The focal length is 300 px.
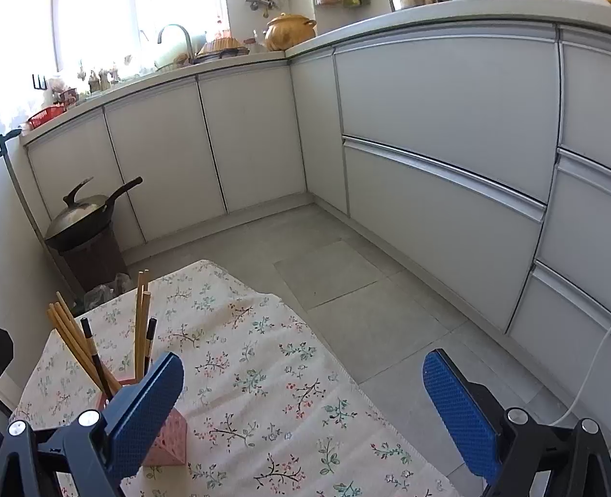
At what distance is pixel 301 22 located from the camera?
100.8 cm

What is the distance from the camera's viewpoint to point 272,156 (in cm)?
131.5

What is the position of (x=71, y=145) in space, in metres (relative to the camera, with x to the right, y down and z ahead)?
(-0.950, -0.443, 0.889)

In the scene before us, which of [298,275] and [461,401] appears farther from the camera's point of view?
[298,275]

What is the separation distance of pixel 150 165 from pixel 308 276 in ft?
2.610

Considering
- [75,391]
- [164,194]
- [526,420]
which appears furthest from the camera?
[164,194]

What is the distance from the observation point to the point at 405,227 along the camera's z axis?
2.767 ft

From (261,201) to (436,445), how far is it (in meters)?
1.215

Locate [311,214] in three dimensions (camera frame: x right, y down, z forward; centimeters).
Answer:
(2.6, -16.3, 142.0)

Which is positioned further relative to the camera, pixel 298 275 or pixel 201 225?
pixel 201 225

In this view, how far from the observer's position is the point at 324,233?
49.54 inches

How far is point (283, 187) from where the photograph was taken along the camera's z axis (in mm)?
1411

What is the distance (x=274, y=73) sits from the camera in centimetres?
113.7

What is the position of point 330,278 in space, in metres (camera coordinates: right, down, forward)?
(0.083, 0.099, 0.992)

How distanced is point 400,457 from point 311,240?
1012 mm

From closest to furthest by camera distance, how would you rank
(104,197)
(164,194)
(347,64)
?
(347,64)
(104,197)
(164,194)

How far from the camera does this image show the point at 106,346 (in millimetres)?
441

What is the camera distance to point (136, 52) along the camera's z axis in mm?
1246

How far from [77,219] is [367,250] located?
105.3cm

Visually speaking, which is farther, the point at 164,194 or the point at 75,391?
the point at 164,194

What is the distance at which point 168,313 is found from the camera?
50.7 cm

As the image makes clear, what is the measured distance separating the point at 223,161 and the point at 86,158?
0.612m

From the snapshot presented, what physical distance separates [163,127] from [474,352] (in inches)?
52.20
